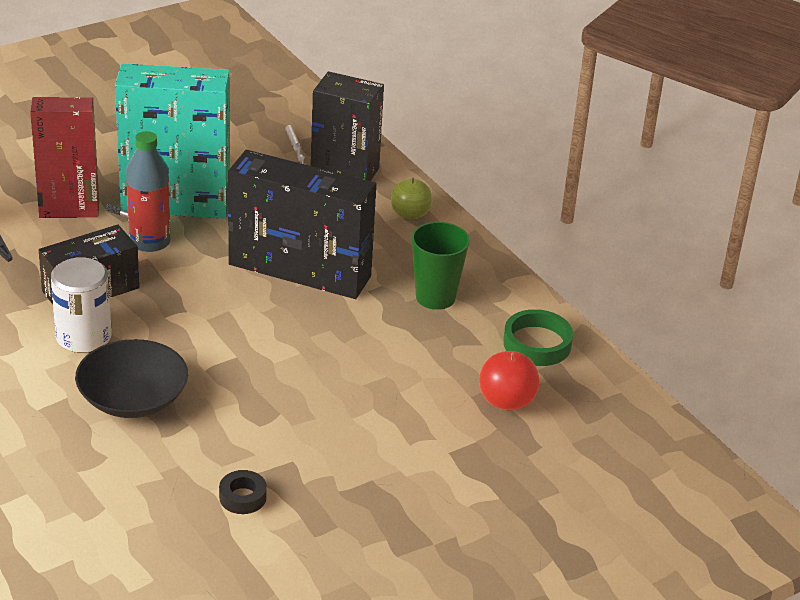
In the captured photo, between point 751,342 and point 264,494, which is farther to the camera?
point 751,342

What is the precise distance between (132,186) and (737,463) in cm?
91.4

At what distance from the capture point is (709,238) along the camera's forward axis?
382.0 cm

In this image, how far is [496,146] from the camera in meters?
4.06

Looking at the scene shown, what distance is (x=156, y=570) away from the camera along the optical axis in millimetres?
2065

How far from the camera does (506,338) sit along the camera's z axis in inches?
94.94

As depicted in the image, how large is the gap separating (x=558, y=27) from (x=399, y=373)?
7.626 feet

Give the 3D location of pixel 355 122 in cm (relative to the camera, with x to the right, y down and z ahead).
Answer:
(-6.6, -26.4, 264.2)

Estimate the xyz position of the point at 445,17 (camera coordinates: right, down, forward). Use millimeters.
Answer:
(116, -720, 4525)

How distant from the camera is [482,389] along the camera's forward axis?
230.2 cm

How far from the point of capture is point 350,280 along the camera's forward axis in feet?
8.11

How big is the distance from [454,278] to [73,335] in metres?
0.52

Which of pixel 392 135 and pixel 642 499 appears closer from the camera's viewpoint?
pixel 642 499

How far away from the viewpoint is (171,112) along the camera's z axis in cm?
251.5

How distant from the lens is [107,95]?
2879 millimetres

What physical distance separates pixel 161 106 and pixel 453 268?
1.564ft

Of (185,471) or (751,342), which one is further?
(751,342)
